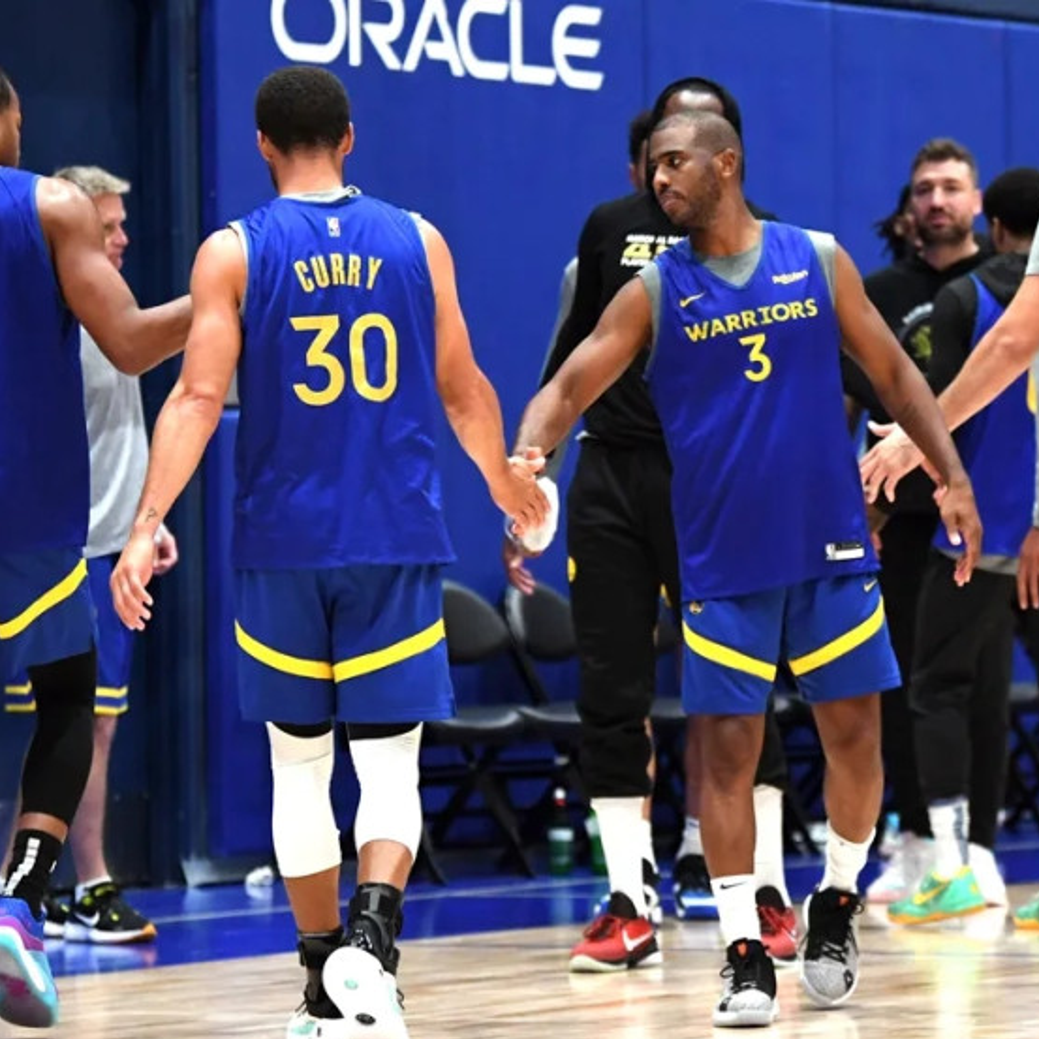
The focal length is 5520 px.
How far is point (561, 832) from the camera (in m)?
19.963
